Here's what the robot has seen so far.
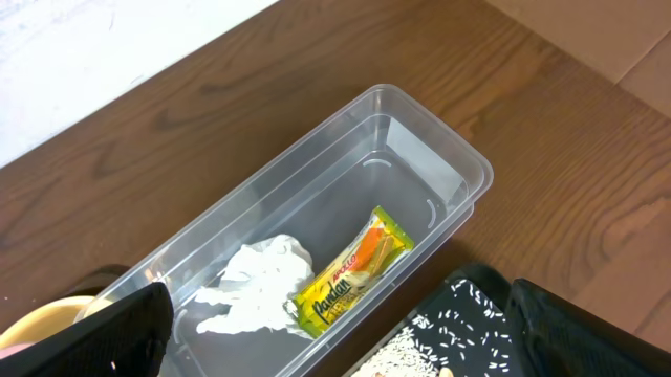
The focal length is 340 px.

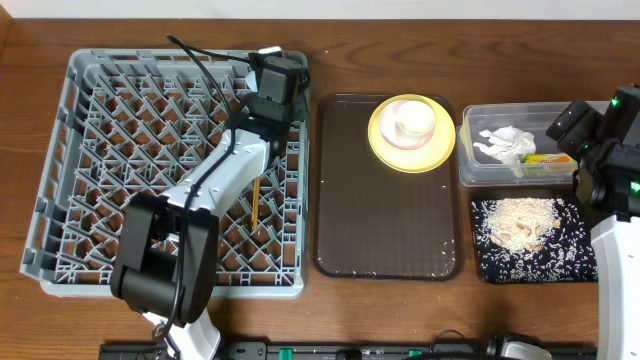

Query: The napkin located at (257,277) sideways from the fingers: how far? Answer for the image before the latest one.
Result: 72 millimeters left.
